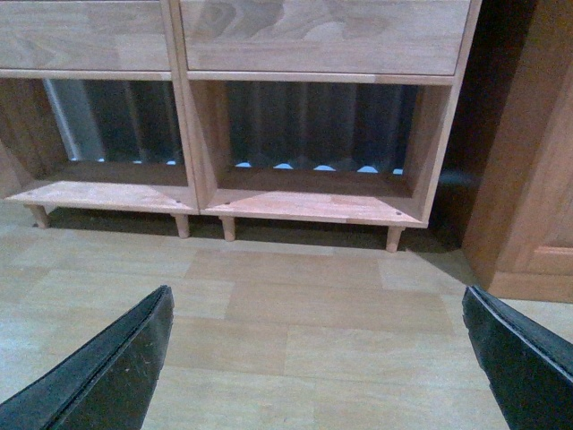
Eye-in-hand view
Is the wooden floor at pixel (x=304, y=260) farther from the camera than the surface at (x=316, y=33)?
yes
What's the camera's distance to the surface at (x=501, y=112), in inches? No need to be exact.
approx. 30 in
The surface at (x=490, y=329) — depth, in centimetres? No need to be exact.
approx. 9 cm
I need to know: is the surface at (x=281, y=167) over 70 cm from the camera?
yes
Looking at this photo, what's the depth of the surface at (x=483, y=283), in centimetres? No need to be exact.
approx. 84 cm
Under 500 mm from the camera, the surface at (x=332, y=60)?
no
